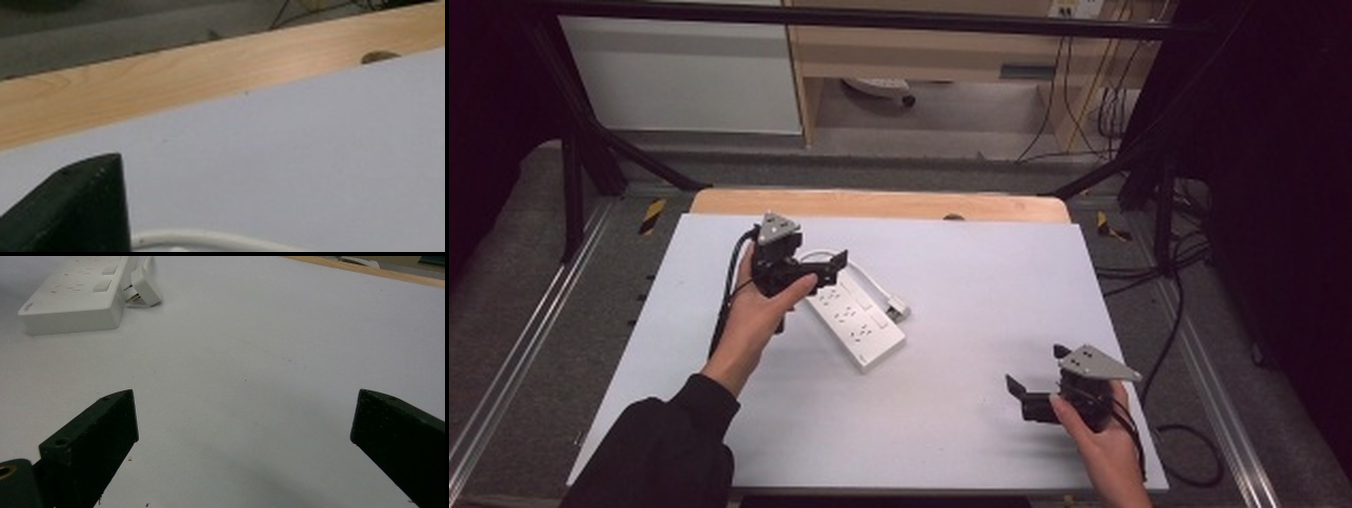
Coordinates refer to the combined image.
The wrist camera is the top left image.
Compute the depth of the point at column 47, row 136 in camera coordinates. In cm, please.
34.3 cm
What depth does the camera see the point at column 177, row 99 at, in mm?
378 mm
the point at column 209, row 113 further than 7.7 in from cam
yes
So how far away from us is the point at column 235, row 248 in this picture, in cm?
25.4 cm
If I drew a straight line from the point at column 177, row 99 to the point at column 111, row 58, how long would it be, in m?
1.165 m
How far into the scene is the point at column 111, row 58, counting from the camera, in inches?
58.8 in
